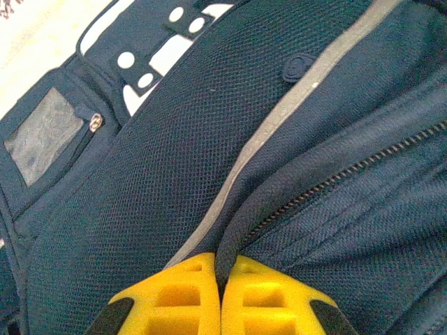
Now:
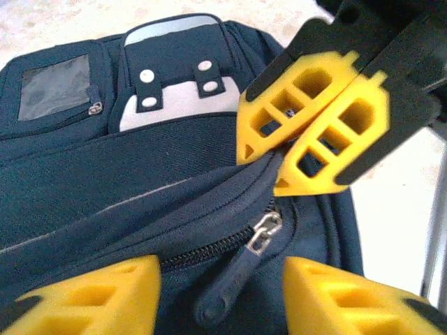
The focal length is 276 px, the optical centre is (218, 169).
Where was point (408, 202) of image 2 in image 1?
out of view
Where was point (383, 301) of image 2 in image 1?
on the gripper
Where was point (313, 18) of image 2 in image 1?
moved
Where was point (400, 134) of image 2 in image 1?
moved
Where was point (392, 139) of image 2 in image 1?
moved
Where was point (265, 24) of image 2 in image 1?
out of view
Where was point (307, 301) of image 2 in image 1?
on the gripper
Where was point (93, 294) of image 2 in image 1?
on the gripper
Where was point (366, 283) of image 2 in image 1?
on the gripper
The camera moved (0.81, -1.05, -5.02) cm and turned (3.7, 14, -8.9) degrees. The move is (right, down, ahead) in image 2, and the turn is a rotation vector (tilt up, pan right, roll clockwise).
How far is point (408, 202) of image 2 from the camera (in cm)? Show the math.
In image 1: out of view, so can't triangulate
Depth by eye: about 29.1 cm
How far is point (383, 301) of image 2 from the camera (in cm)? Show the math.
In image 1: it moves with the camera, so can't triangulate
Depth by eye: about 6.3 cm
